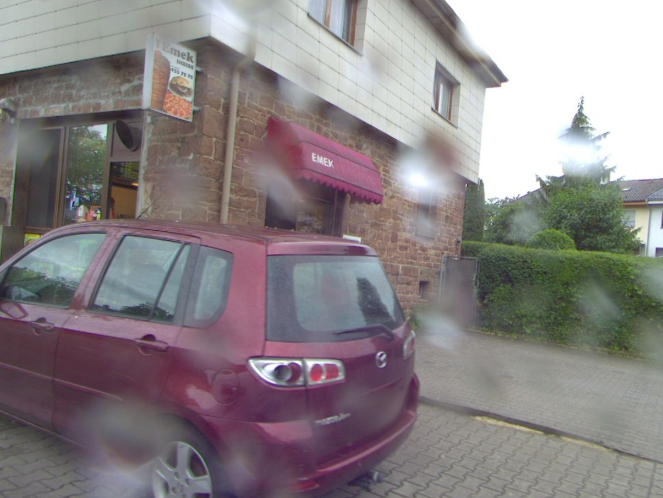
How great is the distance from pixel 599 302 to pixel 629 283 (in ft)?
2.36

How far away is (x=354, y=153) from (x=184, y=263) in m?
6.85

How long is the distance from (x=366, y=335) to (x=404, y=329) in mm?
437

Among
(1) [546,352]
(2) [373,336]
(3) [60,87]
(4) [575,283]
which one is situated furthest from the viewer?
(4) [575,283]

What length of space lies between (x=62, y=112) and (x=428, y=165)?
294 inches

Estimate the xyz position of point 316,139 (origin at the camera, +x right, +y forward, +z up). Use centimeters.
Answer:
(-20, 860, 164)

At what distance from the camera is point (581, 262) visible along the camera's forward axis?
11559 mm

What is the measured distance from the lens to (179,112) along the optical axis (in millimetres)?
7210

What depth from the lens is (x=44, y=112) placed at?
9562mm

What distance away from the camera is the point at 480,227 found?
126 feet

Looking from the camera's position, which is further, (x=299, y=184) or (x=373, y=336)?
(x=299, y=184)

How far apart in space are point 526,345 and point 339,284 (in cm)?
874

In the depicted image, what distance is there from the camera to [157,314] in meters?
3.10

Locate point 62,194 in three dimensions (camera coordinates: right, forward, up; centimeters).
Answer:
(-438, 955, 85)

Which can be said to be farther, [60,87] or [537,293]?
[537,293]

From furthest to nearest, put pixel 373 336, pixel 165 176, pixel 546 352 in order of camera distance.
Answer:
pixel 546 352 → pixel 165 176 → pixel 373 336

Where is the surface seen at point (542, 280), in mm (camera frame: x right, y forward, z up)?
(4839, 11971, -677)

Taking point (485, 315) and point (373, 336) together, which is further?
point (485, 315)

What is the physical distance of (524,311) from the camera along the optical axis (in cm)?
1207

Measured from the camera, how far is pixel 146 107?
22.7ft

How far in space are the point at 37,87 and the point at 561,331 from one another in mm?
11035

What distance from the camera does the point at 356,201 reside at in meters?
10.2

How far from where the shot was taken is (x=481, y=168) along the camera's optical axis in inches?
594
